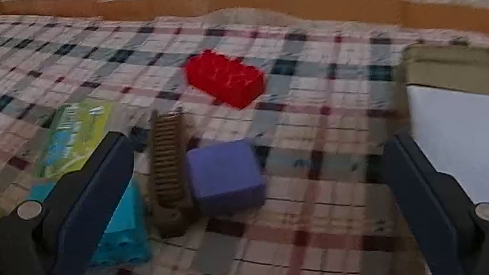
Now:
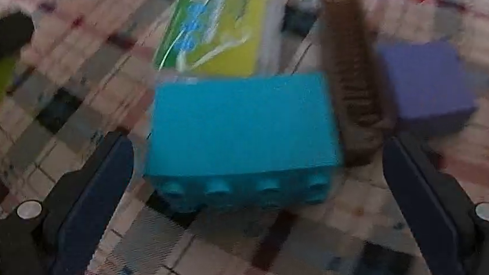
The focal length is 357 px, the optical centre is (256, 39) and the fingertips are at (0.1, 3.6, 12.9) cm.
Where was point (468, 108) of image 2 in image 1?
[257, 185]
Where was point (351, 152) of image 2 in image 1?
[162, 227]
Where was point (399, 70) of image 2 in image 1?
[197, 163]
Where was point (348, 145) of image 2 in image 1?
[158, 222]
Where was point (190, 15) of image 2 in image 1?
[55, 140]
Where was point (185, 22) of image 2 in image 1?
[51, 146]
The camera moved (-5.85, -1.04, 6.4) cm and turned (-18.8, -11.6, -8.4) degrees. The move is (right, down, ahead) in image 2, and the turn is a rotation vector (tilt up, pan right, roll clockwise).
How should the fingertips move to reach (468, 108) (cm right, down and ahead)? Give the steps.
Same point in image 1: (257, 185)
Lens distortion: too large to triangulate
Depth by eye ≈ 12.7 cm
Right of the camera ≈ 8.7 cm
Down from the camera ≈ 2.9 cm
Offset = (right, down, depth) − fingertips = (8.7, 2.9, 12.7) − (0.1, 3.6, 12.9) = (8.6, -0.7, -0.2) cm
Would closing now pinch that exact spot? no
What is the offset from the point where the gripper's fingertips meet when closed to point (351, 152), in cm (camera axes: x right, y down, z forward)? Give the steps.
Same point in image 1: (162, 227)
Lens distortion: too large to triangulate
Depth by eye ≈ 12.8 cm
Right of the camera ≈ 3.6 cm
Down from the camera ≈ 4.3 cm
Offset = (right, down, depth) − fingertips = (3.6, 4.3, 12.8) − (0.1, 3.6, 12.9) = (3.5, 0.7, -0.1) cm
Would closing now pinch that exact spot? maybe
